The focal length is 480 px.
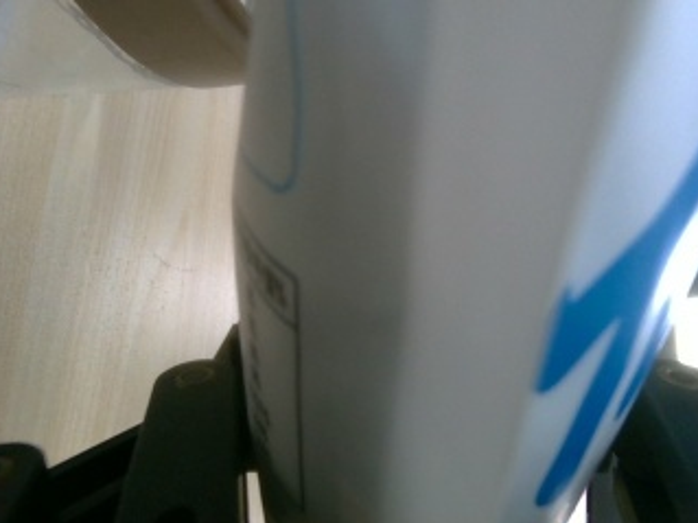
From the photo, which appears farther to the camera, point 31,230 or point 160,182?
point 160,182

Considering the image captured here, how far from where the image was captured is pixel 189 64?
70mm

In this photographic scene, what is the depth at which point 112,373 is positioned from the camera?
6.83 inches

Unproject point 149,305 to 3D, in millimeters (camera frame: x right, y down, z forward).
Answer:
(-79, 17, 191)

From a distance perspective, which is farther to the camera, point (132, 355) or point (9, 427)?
point (132, 355)

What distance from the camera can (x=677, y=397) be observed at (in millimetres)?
68

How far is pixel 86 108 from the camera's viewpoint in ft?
0.512

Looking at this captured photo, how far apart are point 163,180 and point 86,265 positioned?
0.167ft

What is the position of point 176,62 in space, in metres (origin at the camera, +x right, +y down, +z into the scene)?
(-0.025, -0.029, 0.070)

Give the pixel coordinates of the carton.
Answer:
(449, 252)

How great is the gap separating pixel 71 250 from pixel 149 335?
0.170ft

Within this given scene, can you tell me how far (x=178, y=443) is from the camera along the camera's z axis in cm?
6.4

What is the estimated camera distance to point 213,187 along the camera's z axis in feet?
0.764

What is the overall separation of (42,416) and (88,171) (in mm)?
78

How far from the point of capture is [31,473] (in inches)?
2.44

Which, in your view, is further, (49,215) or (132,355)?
(132,355)

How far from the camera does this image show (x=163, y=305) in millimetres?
199

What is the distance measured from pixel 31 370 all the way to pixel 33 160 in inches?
2.41
